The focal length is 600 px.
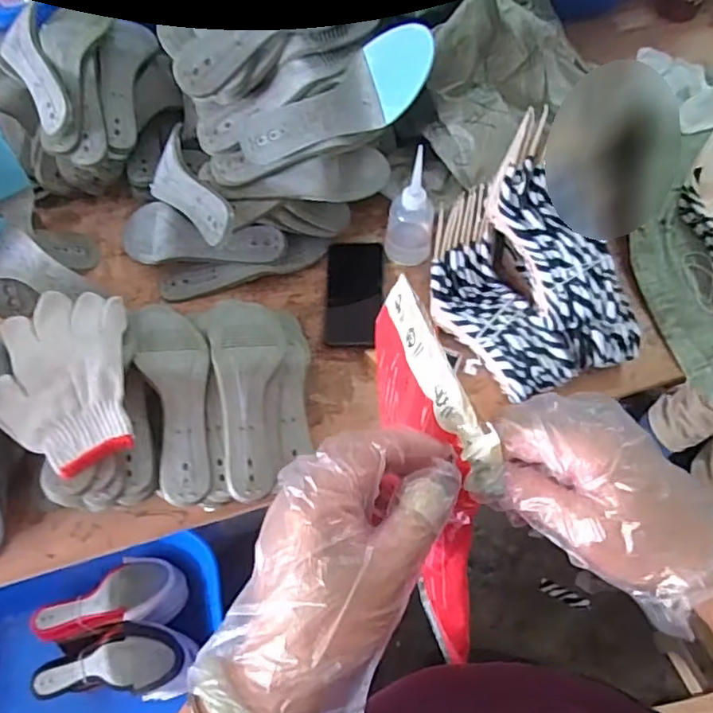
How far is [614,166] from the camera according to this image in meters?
0.848

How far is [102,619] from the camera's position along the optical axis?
1160 mm

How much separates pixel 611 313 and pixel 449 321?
18.8 cm

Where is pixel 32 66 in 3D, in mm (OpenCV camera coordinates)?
(-411, -367, 758)

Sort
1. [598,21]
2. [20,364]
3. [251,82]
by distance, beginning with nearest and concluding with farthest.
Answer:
[20,364] < [251,82] < [598,21]

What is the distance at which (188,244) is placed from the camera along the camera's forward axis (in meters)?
0.779

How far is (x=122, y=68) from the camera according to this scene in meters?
0.809

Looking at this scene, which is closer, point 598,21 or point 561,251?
point 561,251

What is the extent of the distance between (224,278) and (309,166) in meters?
0.197

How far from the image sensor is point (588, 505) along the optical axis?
10.80 inches

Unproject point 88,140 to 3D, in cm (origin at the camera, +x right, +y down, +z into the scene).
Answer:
(-34.5, -27.8, 77.1)

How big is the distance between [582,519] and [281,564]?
0.138 metres

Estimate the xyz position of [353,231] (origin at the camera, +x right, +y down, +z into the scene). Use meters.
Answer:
(-0.004, -0.177, 0.845)

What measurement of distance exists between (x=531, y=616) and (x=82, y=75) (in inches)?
49.80

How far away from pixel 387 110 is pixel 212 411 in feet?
1.314

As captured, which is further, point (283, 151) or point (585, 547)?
point (283, 151)

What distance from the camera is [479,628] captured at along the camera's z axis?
4.224 feet

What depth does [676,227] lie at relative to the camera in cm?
85.3

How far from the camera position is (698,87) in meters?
0.937

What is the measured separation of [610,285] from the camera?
2.277 feet

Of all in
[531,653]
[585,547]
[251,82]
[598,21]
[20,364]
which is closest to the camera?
[585,547]

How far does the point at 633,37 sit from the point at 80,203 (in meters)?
0.974

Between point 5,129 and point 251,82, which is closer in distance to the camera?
point 251,82
